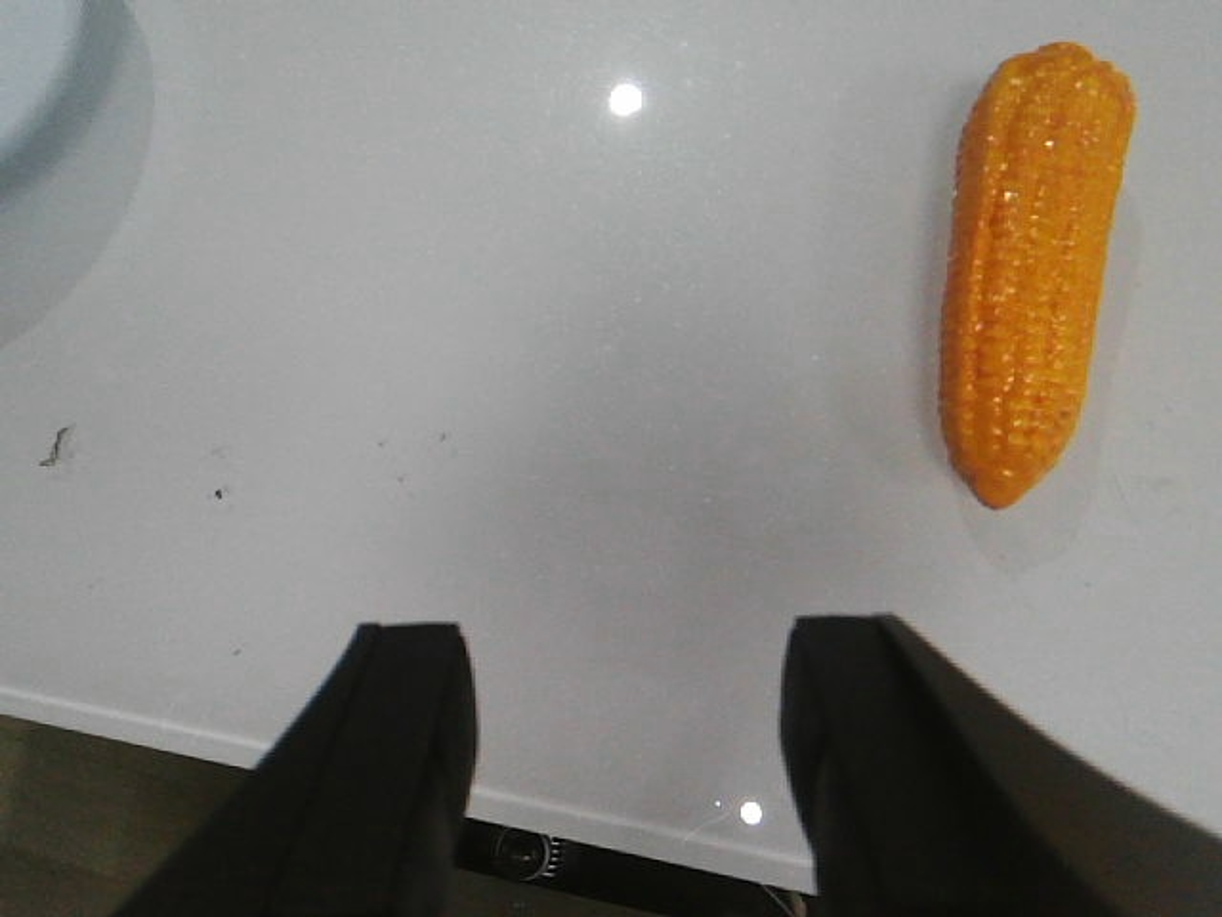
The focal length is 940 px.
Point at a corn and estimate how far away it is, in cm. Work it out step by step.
Pixel: (1051, 125)
Opposite edges: (982, 501), (1062, 42)
Size in pixels = √((1062 − 982)² + (501 − 42)²) = 466 px
Real size ≈ 13.4 cm
Depth = focal length × real size / size in pixels = 940 × 13.4 / 466 = 27.0 cm
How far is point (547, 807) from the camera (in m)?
0.297
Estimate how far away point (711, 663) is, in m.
0.296
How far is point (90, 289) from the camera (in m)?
0.370
